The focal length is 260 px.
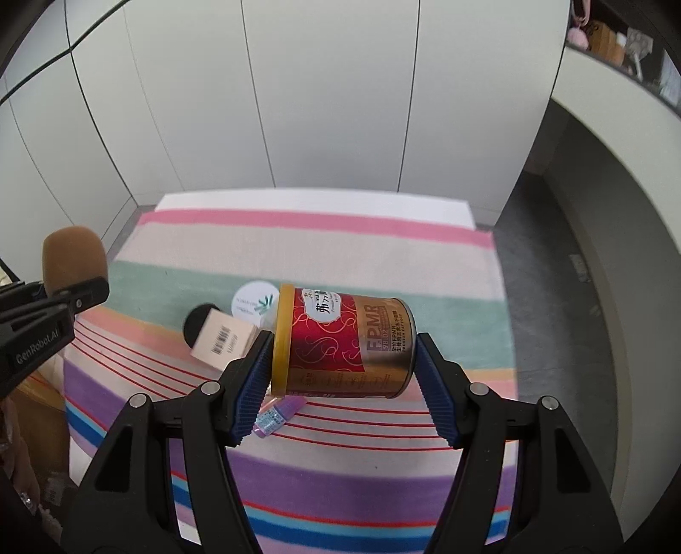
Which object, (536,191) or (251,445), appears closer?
(251,445)

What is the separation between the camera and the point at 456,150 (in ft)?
2.402

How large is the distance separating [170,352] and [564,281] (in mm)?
1252

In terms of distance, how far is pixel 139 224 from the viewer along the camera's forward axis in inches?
14.59

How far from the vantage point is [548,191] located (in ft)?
3.721

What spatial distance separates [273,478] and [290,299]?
0.197 meters

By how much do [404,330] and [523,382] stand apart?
0.795 m

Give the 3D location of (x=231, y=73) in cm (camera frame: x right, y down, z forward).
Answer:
(-33.7, -59.9, 58.4)

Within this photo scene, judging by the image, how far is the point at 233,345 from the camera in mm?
209

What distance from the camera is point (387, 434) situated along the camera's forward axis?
20.4cm

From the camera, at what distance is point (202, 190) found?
101.5 cm

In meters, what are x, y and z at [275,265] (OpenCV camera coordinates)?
(-0.080, -0.005, 0.312)

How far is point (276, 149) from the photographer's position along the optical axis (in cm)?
82.6

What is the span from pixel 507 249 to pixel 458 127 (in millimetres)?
519

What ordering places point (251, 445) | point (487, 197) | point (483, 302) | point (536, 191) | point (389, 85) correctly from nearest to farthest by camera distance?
point (251, 445)
point (483, 302)
point (389, 85)
point (487, 197)
point (536, 191)

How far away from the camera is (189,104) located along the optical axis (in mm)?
667

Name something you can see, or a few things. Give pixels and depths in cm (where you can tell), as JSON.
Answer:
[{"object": "striped cloth", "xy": [383, 264], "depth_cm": 31.0}, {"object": "black puff", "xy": [198, 322]}, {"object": "beige barcoded box", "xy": [226, 337], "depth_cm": 21.3}, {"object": "small purple tube", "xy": [279, 414], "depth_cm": 20.3}, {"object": "white round compact", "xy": [253, 305], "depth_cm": 26.4}]

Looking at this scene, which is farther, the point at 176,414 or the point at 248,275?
the point at 248,275
